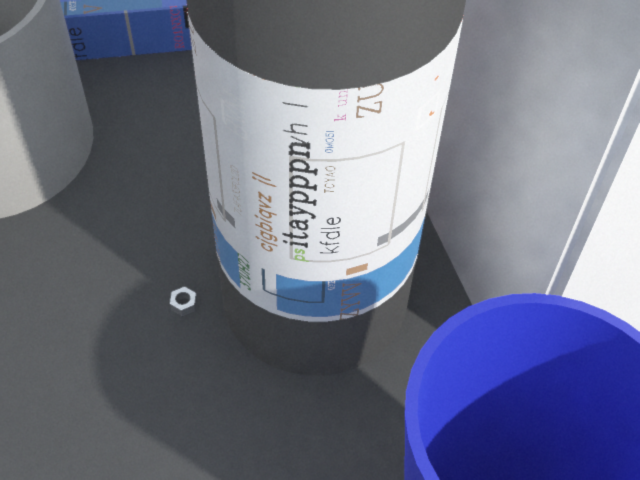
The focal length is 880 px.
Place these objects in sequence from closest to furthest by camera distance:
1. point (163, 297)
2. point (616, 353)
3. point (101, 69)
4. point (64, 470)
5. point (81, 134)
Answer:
point (616, 353)
point (64, 470)
point (163, 297)
point (81, 134)
point (101, 69)

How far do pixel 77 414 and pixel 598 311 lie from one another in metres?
0.195

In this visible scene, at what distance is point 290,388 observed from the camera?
335mm

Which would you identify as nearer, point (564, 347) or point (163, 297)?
point (564, 347)

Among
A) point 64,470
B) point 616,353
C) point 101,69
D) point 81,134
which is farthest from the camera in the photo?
point 101,69

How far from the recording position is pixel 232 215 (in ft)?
0.911

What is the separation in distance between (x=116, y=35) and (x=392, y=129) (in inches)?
9.45

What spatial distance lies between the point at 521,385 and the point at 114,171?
0.219 metres

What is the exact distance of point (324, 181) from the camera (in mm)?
246

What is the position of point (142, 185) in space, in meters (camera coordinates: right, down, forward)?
(-0.080, -0.024, 0.393)

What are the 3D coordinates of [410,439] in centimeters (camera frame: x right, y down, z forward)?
(2.1, 4.7, 20.7)

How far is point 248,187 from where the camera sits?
0.258 m

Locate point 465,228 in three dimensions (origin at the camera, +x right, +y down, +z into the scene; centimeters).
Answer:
(5.8, -0.5, 34.7)

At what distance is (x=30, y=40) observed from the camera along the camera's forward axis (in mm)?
330

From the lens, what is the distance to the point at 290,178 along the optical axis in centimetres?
24.7

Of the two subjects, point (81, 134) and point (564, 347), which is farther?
point (81, 134)

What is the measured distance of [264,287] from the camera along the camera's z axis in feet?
0.975

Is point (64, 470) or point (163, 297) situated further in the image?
point (163, 297)

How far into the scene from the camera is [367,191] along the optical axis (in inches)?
9.97

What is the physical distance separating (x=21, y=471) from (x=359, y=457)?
0.397 feet

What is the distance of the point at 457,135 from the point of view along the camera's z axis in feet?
1.093

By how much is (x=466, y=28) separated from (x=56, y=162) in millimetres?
185

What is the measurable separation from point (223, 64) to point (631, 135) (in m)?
0.107
